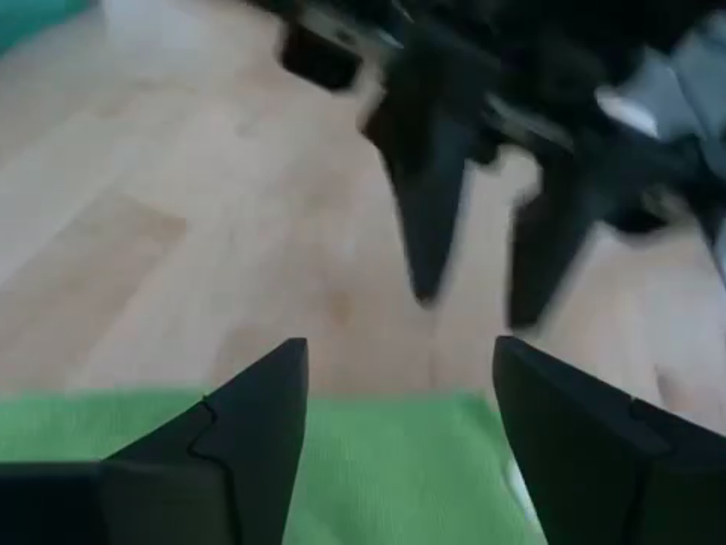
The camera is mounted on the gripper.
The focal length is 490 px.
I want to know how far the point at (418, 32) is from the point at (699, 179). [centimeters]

12.3

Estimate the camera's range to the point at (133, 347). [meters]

0.202

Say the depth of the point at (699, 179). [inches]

7.3

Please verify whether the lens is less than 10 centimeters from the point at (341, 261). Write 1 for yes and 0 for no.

0

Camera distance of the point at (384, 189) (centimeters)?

33.1

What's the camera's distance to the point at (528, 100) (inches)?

7.1

